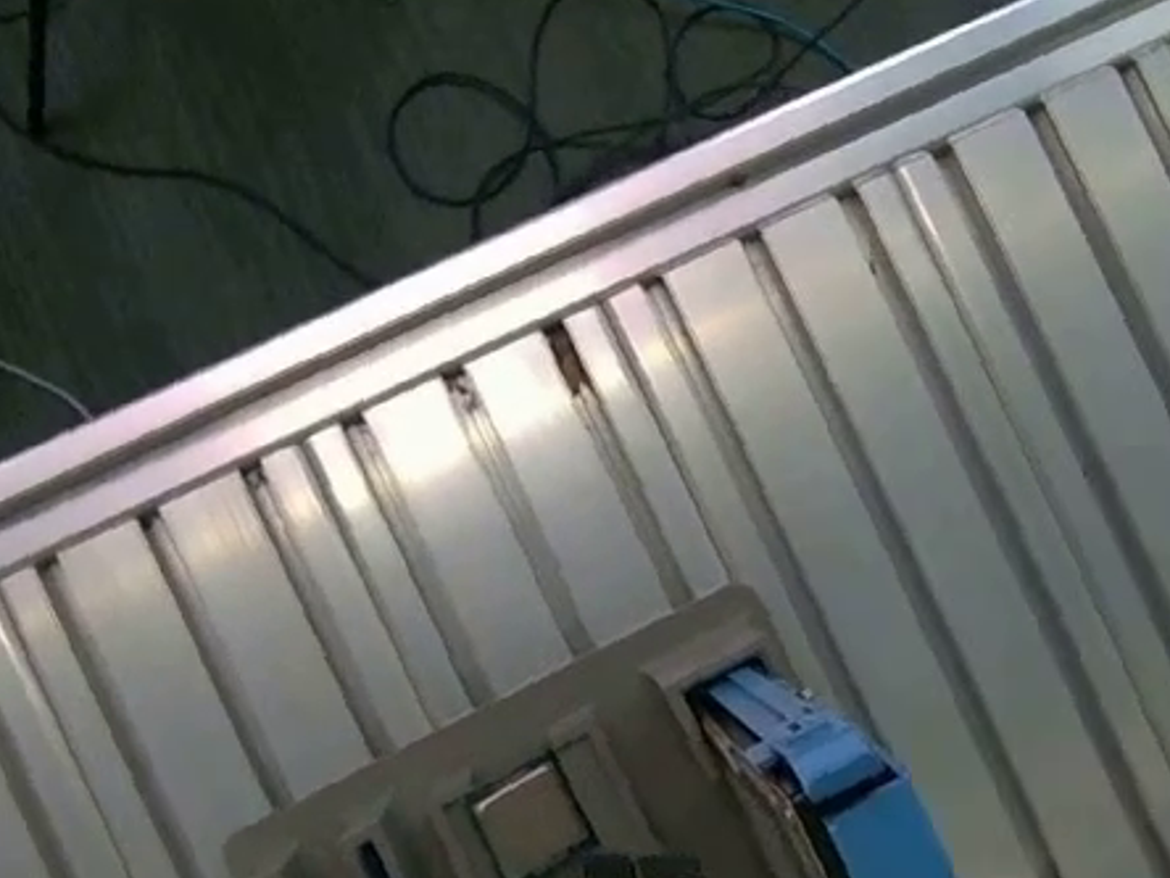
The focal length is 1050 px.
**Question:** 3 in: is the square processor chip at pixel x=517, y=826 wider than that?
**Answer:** No.

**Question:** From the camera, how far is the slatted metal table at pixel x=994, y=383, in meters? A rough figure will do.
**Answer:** 0.39

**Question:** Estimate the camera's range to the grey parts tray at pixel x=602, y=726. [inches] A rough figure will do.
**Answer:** 14

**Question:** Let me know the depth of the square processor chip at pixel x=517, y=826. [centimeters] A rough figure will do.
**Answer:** 36

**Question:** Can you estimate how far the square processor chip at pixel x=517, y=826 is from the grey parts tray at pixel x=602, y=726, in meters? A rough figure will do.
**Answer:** 0.04

